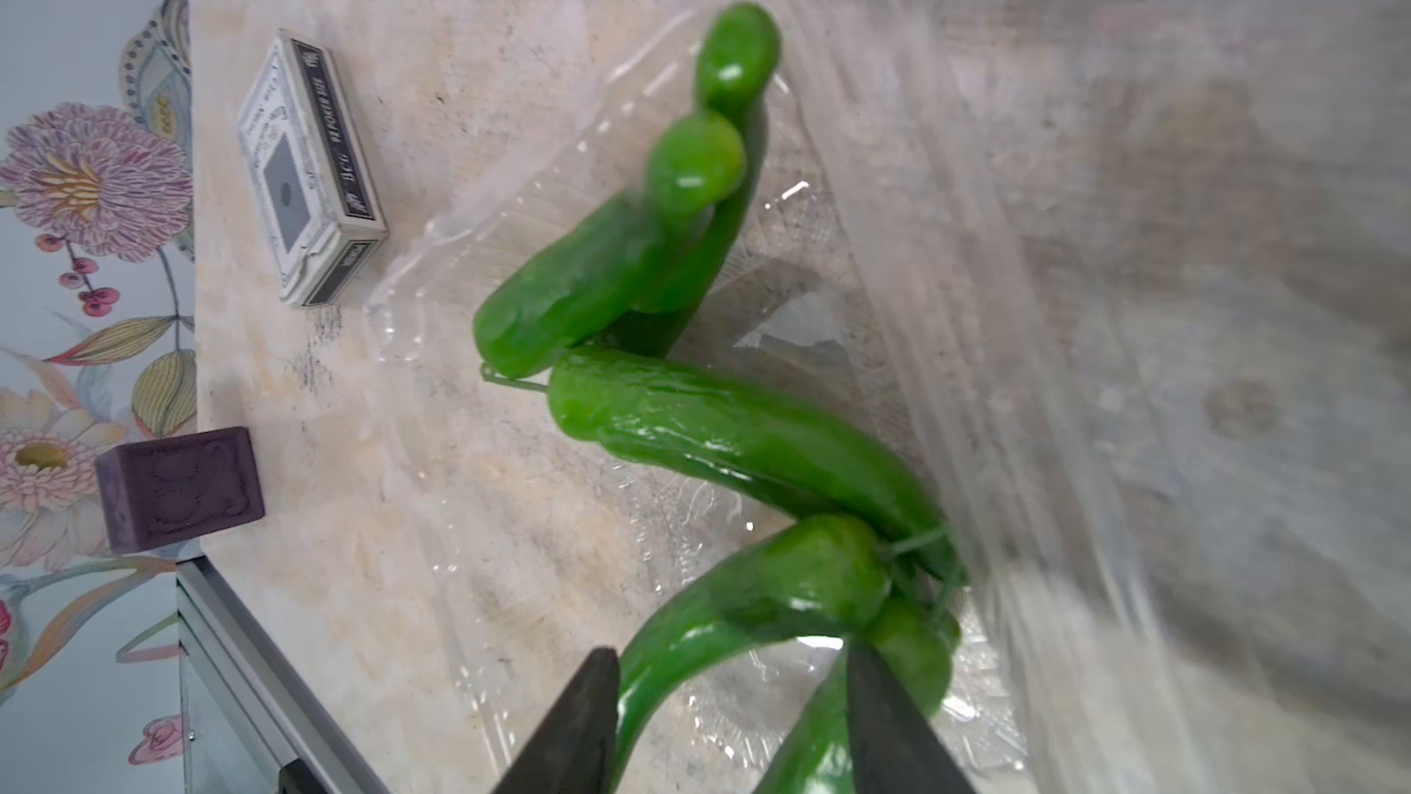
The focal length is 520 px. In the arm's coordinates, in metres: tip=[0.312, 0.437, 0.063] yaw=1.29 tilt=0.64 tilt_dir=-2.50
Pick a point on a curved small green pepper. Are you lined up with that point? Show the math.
Curved small green pepper: pixel (731, 605)
Spot straight below the gripper: (758, 659)
Gap right in the picture ≈ -0.006 m
Gap up in the picture ≈ 0.010 m
Picture right, in the arm's axes = (cos(yaw), sin(yaw)) = (cos(1.29), sin(1.29)) = (0.277, 0.961)
Picture up, in the arm's axes = (-sin(yaw), cos(yaw)) = (-0.961, 0.277)
Move = gap right * picture right + gap up * picture up = -0.006 * (0.277, 0.961) + 0.010 * (-0.961, 0.277) = (-0.011, -0.003) m
New position = tip + move = (0.312, 0.437) + (-0.011, -0.003) = (0.301, 0.434) m
Length of the move = sqrt((-0.011)^2 + (-0.003)^2) = 0.011 m
Lined up (within 0.02 m)? 0.011 < 0.02, so yes
